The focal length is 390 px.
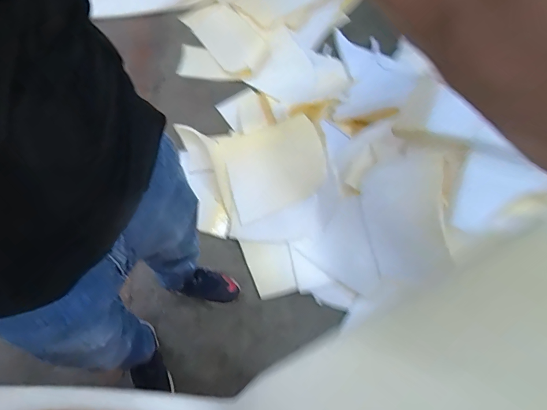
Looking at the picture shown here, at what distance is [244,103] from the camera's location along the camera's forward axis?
1.57m

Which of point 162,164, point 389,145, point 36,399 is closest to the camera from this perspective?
point 36,399

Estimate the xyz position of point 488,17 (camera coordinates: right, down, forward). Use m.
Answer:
(0.091, -0.080, 0.168)

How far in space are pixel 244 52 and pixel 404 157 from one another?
0.92m

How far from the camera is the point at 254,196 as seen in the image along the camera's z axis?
1.40 m

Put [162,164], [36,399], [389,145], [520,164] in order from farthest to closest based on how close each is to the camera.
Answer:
[389,145], [520,164], [162,164], [36,399]

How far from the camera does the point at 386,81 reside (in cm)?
150.4

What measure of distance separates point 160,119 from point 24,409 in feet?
1.21

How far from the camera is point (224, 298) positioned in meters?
1.20

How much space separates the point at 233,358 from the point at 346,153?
0.73 metres

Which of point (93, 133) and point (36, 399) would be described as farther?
point (36, 399)

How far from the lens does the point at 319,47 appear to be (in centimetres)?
179.6

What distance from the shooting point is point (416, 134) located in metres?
1.07

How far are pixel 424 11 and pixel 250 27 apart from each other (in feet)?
5.36

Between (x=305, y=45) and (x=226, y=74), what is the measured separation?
0.43m

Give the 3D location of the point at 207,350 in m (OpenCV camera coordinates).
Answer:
(-0.207, 0.449, 1.210)

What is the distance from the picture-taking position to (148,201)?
53.3 centimetres

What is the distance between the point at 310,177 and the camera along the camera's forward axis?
1.34 m

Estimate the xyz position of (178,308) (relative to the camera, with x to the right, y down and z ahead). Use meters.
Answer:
(-0.312, 0.336, 1.260)

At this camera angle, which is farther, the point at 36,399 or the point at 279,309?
the point at 279,309

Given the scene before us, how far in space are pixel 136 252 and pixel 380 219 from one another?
79.1 centimetres

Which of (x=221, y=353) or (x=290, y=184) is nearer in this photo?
(x=221, y=353)

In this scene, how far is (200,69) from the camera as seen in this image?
1.69m
